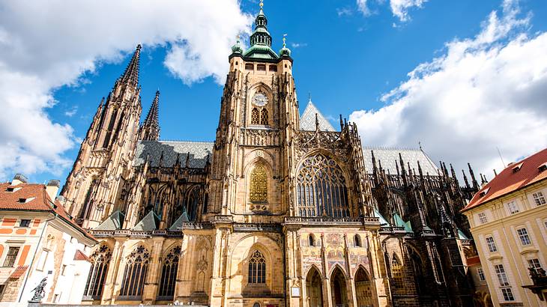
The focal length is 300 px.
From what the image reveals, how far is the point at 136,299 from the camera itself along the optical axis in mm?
29703

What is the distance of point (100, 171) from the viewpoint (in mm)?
38188

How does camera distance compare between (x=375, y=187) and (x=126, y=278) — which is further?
(x=375, y=187)

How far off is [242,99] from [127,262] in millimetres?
21487

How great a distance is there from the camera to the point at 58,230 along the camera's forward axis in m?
24.3

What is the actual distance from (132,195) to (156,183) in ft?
17.2

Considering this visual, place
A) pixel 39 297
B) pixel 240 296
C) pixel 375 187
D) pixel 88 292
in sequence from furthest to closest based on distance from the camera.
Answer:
pixel 375 187 > pixel 88 292 > pixel 240 296 > pixel 39 297

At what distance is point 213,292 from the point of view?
2503 cm

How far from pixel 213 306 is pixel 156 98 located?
52742 millimetres

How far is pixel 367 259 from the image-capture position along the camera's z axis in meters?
26.1

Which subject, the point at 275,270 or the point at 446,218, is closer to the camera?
the point at 275,270

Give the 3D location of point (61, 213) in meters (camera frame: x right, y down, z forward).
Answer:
(-18.04, 5.08, 25.78)

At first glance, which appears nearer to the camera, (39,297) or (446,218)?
(39,297)

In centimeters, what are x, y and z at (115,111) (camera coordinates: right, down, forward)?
(-2283, -602, 4378)

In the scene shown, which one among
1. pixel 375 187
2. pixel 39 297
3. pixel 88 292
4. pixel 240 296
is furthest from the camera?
pixel 375 187

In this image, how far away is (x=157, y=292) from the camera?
96.9ft

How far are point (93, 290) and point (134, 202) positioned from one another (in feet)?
31.2

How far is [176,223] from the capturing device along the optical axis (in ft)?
109

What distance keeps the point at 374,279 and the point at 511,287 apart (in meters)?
9.59

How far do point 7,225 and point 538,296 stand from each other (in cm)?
3756

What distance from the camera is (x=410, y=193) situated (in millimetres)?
38219

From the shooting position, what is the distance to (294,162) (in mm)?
31438

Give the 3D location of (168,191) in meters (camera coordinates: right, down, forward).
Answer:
(-13.14, 4.76, 38.03)
